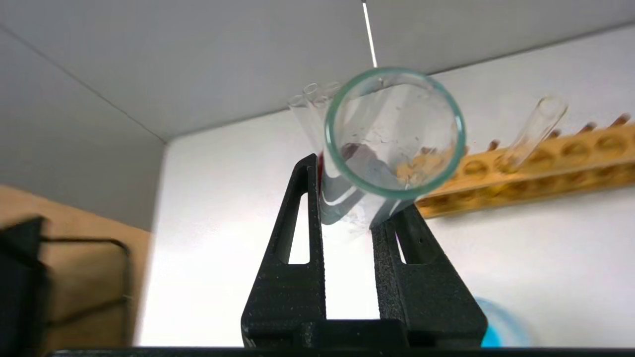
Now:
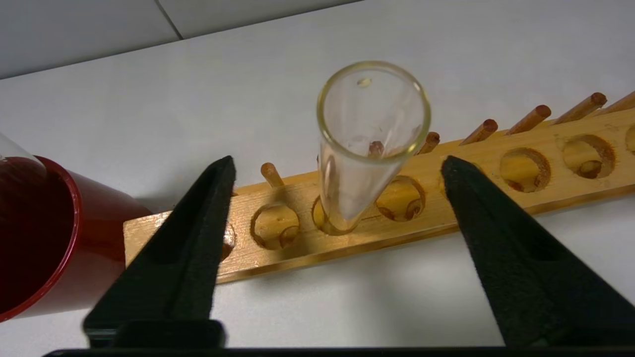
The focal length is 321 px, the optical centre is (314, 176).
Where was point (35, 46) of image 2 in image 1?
[302, 93]
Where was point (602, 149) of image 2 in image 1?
out of view
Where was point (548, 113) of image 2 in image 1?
[629, 119]
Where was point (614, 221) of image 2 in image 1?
out of view
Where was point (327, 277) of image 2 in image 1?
[484, 219]
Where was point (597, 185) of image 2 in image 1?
out of view
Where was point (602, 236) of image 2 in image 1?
out of view
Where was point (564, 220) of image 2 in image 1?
out of view
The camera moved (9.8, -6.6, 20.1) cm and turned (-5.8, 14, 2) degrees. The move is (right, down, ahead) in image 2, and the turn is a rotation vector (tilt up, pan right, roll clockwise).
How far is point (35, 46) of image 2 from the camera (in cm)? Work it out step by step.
Same point in image 1: (302, 93)
Lens distortion: small
Corrected for the turn = (302, 93) rotated by (5.8, -14, -2) degrees = (215, 55)
Disparity in x = 215 - 35 = 180 px
Pixels from centre = 215 - 314 = -99 px
Depth = (focal length × move right - pixels from centre × move ahead) / disparity = (321 × 9.8 - (-99) × 20.1) / 180 = (3145.8 - (-1989.9)) / 180 = 5135.7 / 180 = 28.5 cm
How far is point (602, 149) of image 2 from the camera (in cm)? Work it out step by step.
Same point in image 1: out of view, so can't triangulate
Estimated depth ≈ 15.2 cm
